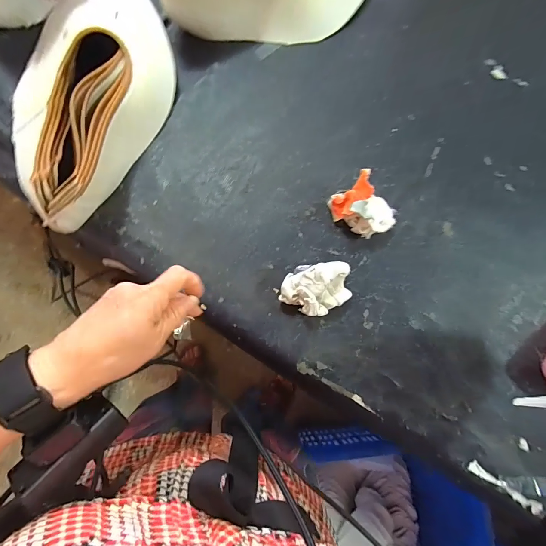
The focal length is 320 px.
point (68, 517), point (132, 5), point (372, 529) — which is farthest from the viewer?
point (372, 529)

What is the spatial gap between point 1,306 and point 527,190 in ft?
4.46

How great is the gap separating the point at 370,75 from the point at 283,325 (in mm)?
297

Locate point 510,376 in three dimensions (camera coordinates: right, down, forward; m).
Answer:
(0.243, 0.106, 0.325)

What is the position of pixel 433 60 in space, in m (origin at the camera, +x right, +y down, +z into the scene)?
(0.185, -0.245, 0.366)

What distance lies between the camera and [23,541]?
18.3 centimetres

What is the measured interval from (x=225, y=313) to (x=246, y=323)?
25 millimetres

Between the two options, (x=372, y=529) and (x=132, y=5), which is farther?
(x=372, y=529)

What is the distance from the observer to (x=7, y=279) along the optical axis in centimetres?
103.8

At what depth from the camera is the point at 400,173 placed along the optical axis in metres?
0.34

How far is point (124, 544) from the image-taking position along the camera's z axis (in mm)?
181

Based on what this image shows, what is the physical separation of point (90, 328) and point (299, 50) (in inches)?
14.24

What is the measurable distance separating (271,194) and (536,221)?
28.1 centimetres

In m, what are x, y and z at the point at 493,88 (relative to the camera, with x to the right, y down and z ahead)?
(0.253, -0.212, 0.364)

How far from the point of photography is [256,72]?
35.9cm

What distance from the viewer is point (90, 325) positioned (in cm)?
22.2

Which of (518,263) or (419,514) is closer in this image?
(518,263)

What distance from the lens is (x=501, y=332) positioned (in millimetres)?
333

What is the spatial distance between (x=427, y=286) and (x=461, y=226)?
7.4 cm

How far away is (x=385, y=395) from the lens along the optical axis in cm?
32.7

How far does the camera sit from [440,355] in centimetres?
33.0

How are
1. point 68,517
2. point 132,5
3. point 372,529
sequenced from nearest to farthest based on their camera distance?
1. point 68,517
2. point 132,5
3. point 372,529

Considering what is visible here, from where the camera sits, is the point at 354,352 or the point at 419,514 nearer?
the point at 354,352
